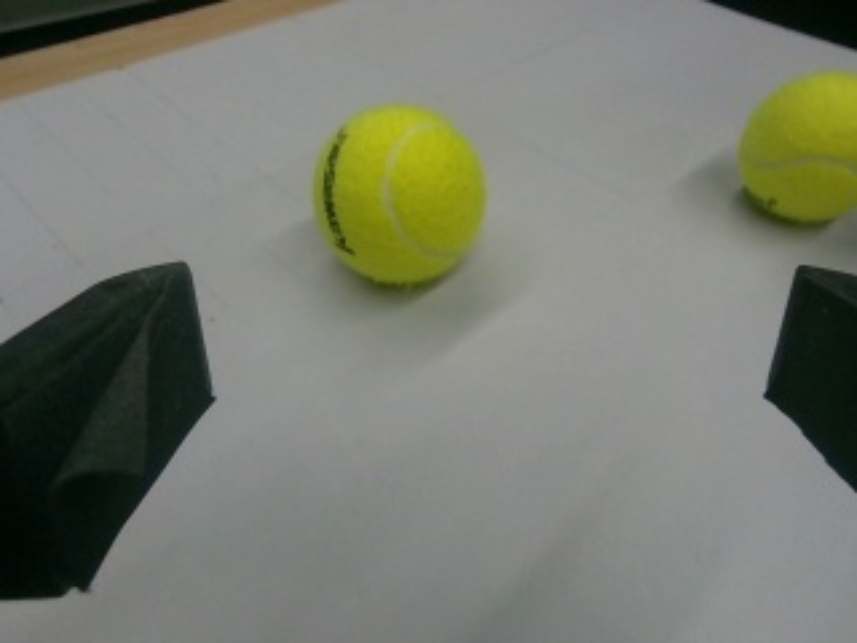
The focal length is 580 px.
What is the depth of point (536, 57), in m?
0.390
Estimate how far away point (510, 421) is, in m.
0.202
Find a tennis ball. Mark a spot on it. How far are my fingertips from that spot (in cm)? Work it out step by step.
Where the fingertips would meet: at (489, 296), depth ≈ 10.8 cm
Tennis ball: at (823, 135), depth ≈ 24.3 cm
Ahead = object depth - fingertip depth = 24.3 - 10.8 = 13.5 cm
Right of the fingertips ≈ 14.7 cm
Down from the fingertips ≈ -7.4 cm
Straight-line distance = √(ahead² + right² + down²) = √(13.5² + 14.7² + (-7.4)²) = 21.3 cm
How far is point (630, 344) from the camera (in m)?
0.229
